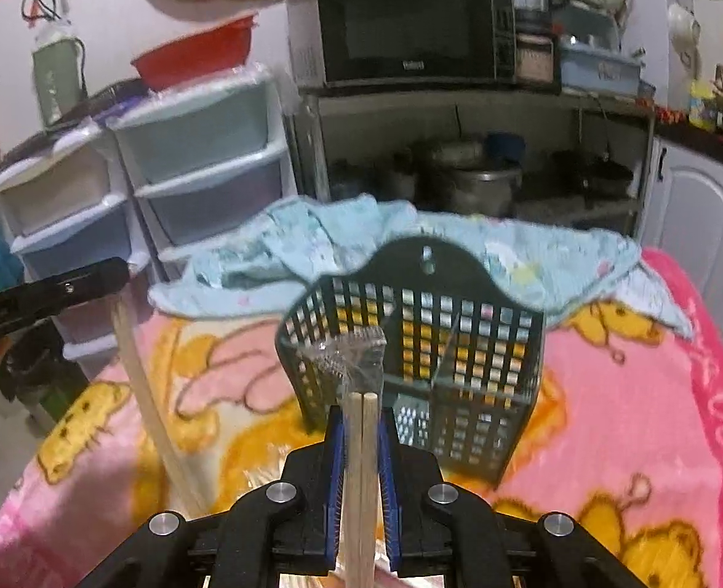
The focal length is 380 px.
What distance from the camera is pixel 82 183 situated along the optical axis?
0.63 meters

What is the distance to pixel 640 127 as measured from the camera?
0.98 meters

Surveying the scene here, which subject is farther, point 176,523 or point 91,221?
point 91,221

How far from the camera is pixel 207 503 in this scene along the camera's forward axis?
10.22 inches

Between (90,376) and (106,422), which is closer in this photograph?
(106,422)

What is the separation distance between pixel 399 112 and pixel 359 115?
0.426ft

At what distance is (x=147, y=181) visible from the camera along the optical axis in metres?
0.69

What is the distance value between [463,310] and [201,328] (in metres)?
0.34

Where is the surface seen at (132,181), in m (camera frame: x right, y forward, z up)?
(-0.496, 0.692, 0.255)

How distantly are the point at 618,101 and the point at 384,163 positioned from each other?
0.80 m

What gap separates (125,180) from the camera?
69.1 cm

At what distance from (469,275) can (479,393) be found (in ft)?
0.27

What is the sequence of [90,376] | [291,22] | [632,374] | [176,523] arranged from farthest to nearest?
[90,376], [291,22], [632,374], [176,523]

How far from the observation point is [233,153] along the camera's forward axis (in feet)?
2.32

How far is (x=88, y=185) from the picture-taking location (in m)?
0.64

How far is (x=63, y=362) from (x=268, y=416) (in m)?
0.98

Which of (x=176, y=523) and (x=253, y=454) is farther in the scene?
(x=253, y=454)

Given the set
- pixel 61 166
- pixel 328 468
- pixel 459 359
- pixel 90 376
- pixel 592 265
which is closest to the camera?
pixel 328 468

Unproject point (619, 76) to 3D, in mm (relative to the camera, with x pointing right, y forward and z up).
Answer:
(830, 864, 731)

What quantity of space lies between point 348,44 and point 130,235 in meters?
0.63

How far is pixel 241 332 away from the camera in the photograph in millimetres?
447

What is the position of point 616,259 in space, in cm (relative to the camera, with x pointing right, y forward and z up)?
(38.3, 47.6, 6.0)

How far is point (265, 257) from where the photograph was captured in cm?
53.8
